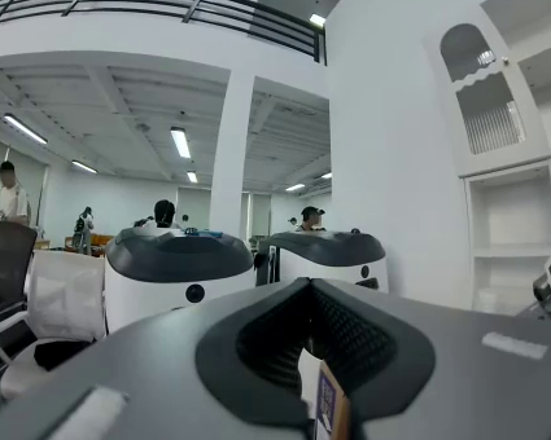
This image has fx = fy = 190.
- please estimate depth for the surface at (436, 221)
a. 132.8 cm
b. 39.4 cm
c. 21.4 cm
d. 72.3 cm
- d
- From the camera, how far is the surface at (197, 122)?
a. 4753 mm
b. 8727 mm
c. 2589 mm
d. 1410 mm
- c
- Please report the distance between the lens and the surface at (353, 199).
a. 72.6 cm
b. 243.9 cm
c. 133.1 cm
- c
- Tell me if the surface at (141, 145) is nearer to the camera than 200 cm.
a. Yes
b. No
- b
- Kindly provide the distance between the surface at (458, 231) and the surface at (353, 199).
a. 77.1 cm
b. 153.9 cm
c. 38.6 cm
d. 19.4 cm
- a
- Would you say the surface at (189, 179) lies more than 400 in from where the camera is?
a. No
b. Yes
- a
